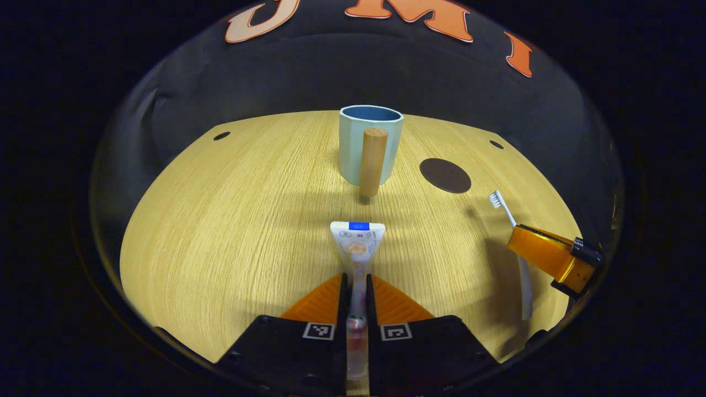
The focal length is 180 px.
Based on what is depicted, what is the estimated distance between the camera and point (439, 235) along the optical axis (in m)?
0.183

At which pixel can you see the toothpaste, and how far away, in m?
(357, 242), 0.151 m

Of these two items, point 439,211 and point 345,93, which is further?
point 345,93

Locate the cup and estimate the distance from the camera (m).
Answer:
(368,144), 0.146 m

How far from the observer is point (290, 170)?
252 millimetres

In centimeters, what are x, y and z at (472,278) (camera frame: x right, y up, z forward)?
(13.1, -9.5, 14.4)

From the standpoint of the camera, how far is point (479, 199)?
8.77 inches

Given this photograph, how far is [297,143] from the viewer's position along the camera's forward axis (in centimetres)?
30.8

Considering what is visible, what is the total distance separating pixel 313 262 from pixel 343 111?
0.193 metres

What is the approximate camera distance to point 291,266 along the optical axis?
0.510 feet

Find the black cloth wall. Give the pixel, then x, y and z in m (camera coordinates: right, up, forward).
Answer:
[342, 71], at (-0.026, 0.360, 0.318)

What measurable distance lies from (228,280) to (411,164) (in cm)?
31.1

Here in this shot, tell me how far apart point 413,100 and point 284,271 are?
50.8 centimetres

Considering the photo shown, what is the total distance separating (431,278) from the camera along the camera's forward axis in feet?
0.488

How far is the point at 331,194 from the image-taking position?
0.221 m

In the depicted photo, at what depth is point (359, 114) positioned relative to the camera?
208 millimetres

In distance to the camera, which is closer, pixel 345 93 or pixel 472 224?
pixel 472 224

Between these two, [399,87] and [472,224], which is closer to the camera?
[472,224]

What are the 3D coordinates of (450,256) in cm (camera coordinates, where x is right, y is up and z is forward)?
(10.8, -6.8, 16.5)

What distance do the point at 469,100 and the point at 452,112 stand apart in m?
0.078

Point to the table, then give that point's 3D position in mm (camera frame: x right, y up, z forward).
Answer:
(231, 220), at (-154, -27, 186)
